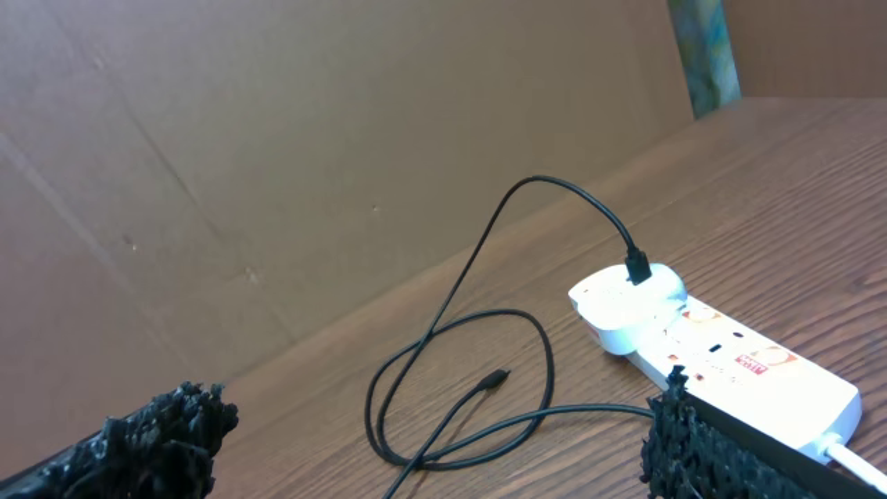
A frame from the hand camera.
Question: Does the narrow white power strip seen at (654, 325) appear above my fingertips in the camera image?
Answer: Yes.

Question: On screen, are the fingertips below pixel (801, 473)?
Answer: No.

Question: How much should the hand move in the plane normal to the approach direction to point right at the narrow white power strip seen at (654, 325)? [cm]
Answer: You'd move 14.3 cm right and 10.0 cm down.

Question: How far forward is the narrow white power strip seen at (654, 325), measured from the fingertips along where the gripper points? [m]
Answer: It's 0.181 m.

